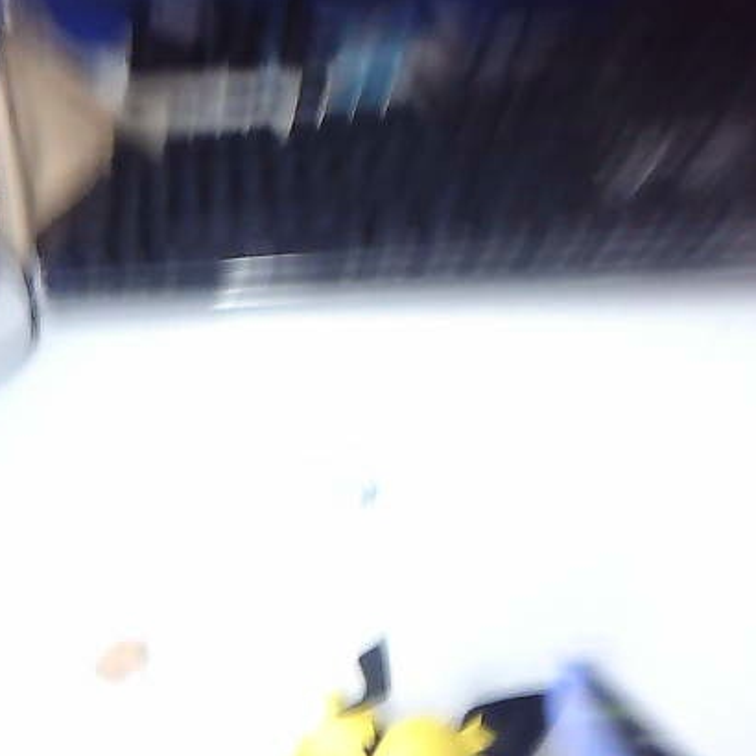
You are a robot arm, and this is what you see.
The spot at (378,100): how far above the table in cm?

about 4.4 cm

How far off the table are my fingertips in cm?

about 15.9 cm

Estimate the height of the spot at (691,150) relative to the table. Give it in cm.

about 2.8 cm

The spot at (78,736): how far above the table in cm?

about 0.0 cm

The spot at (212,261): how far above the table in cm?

about 2.2 cm

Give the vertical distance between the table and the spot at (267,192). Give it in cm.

about 3.3 cm

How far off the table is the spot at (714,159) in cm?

about 2.6 cm

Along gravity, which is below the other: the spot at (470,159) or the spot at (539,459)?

the spot at (539,459)

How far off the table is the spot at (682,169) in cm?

about 2.6 cm

